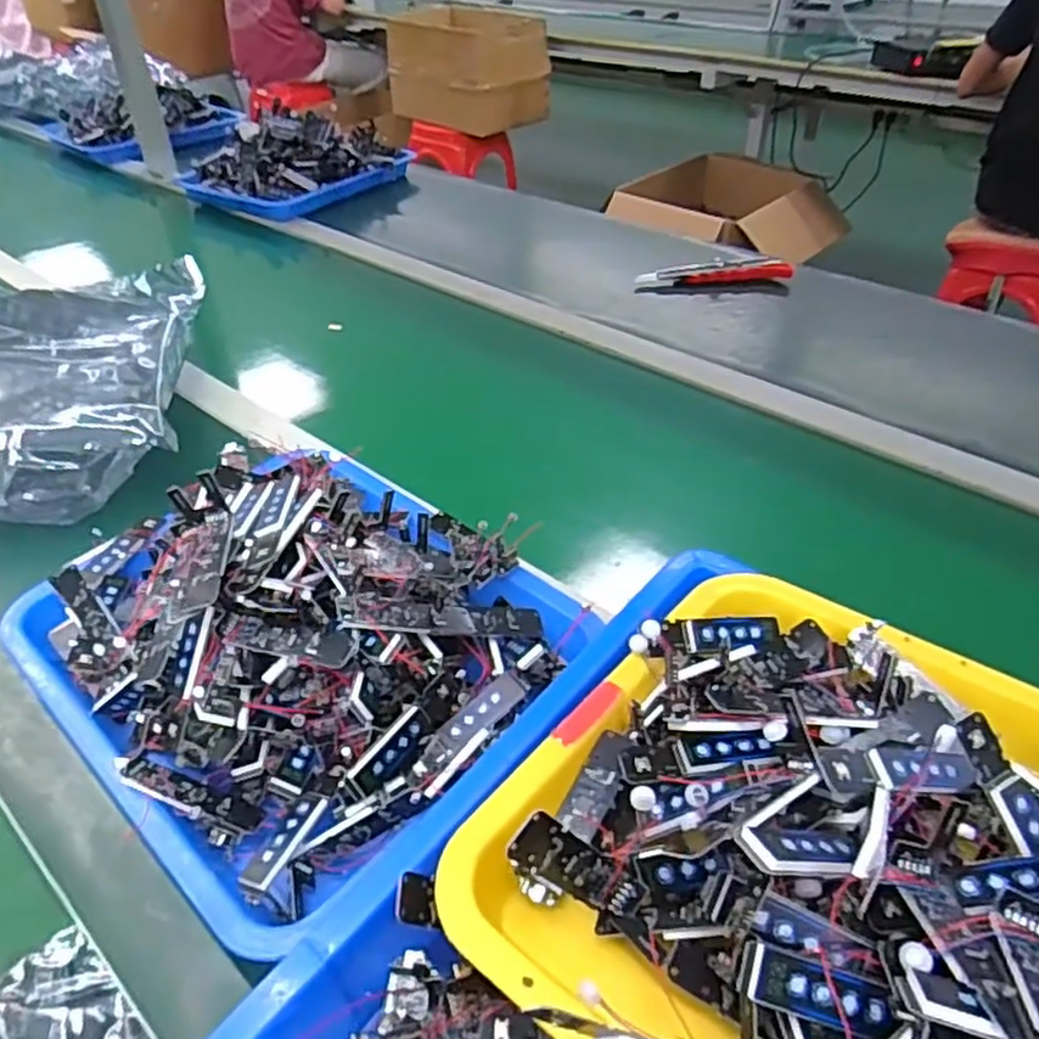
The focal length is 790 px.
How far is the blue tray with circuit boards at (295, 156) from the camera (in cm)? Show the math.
Opposite edges: (177, 184), (413, 154)
Real size parallel to the image plane ≈ 38.3 cm
Apparent size = √((413 − 177)² + (184 − 154)²) = 238 px
Distance from the camera = focal length × real size / apparent size = 790 × 38.3 / 238 = 127.1 cm
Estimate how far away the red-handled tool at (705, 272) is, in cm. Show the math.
Opposite edges: (635, 279), (795, 268)
Real size parallel to the image plane ≈ 19.4 cm
Apparent size = √((795 − 635)² + (279 − 268)²) = 160 px
Distance from the camera = focal length × real size / apparent size = 790 × 19.4 / 160 = 95.8 cm
